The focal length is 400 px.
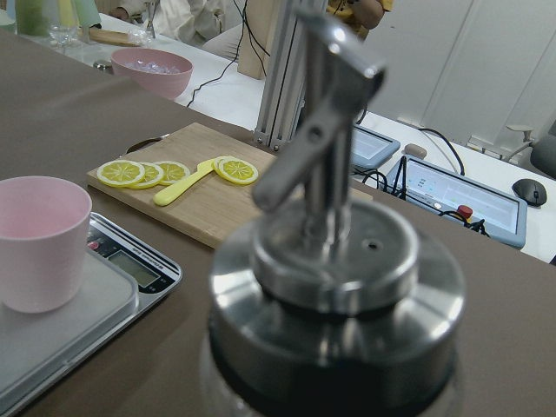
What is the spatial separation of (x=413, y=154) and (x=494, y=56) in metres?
1.470

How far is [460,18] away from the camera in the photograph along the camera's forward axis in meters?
2.107

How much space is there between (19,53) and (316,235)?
90.4 centimetres

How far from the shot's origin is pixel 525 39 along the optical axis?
6.650 ft

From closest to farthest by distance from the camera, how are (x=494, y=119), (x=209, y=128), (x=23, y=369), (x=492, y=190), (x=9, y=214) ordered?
(x=23, y=369), (x=9, y=214), (x=209, y=128), (x=492, y=190), (x=494, y=119)

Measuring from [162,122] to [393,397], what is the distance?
24.61 inches

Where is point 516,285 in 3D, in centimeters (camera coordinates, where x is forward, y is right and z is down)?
(53.2, 31.5, 10.4)

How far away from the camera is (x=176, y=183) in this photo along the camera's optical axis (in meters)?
0.515

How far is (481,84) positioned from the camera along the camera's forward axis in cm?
220.1

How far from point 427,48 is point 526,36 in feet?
1.559

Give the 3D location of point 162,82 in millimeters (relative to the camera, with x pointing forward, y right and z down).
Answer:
(935, -270, -289)

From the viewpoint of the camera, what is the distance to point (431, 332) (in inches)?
6.98

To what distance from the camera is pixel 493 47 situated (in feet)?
6.890

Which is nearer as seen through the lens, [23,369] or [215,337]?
[215,337]

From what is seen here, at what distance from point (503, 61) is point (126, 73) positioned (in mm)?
1993

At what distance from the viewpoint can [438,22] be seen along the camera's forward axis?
215.8cm

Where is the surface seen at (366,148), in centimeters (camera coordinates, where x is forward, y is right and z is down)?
(98.2, 21.3, -14.5)

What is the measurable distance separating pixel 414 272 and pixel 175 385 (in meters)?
0.232

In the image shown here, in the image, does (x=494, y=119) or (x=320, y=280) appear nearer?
(x=320, y=280)

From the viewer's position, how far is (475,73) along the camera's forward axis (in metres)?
2.188

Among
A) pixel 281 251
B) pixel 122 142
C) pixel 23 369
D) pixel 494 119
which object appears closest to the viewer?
pixel 281 251

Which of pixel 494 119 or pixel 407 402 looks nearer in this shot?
pixel 407 402

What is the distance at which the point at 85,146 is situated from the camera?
58.7 centimetres
